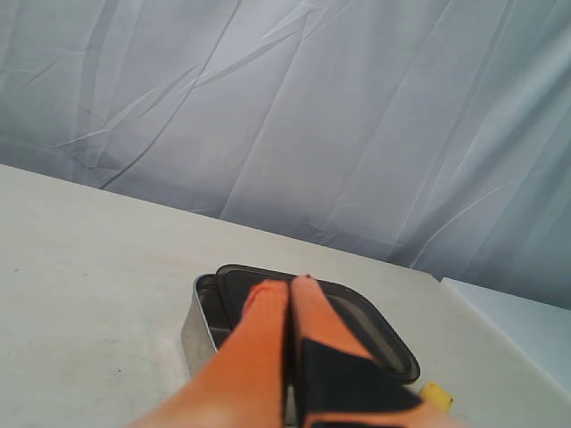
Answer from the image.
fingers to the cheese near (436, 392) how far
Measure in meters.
About 0.448 m.
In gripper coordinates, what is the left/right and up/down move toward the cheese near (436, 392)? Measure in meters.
Right by 0.167 m; down by 0.307 m.
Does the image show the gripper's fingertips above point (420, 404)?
Yes.
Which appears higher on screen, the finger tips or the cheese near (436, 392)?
The finger tips.
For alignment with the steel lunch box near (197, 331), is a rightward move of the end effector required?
No.
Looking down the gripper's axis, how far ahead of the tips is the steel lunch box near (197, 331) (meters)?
About 0.236 m.
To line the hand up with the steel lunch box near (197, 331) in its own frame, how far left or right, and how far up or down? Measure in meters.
Left by 0.082 m; down by 0.190 m.
